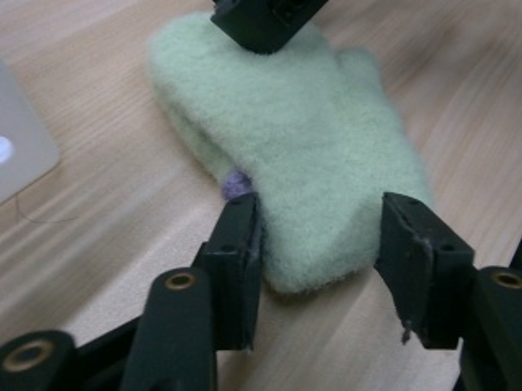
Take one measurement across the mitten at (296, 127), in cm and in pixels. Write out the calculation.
True span ≈ 6.4 cm
Edge pixels: (214, 178), (379, 77)
Span in pixels = √((379 - 214)² + (178 - 77)²) = 193 px
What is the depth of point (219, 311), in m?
0.066
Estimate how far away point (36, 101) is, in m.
0.126
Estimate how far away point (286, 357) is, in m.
0.097
